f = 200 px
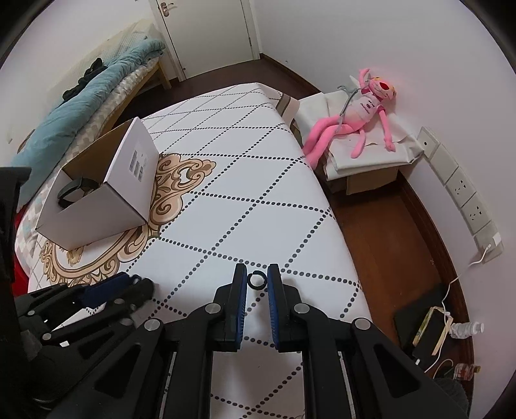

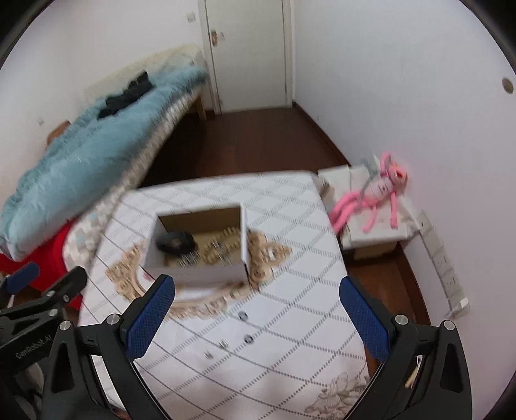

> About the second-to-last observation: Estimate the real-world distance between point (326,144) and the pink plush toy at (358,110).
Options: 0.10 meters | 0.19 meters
0.19 meters
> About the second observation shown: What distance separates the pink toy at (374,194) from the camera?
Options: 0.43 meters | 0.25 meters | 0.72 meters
0.72 meters
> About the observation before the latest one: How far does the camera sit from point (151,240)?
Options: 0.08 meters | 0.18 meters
0.18 meters
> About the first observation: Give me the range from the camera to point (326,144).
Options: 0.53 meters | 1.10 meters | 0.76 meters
0.53 meters
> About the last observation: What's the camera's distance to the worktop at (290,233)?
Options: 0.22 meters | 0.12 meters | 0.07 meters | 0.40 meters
0.40 meters
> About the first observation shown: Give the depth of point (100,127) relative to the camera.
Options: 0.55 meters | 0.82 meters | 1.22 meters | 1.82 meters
0.55 meters
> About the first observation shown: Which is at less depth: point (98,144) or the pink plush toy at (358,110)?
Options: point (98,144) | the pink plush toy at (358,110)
point (98,144)
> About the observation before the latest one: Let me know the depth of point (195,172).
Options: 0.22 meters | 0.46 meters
0.22 meters
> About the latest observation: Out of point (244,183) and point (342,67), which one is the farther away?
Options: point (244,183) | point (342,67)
point (342,67)
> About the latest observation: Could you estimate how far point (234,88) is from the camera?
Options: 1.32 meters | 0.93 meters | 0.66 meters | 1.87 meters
1.87 meters
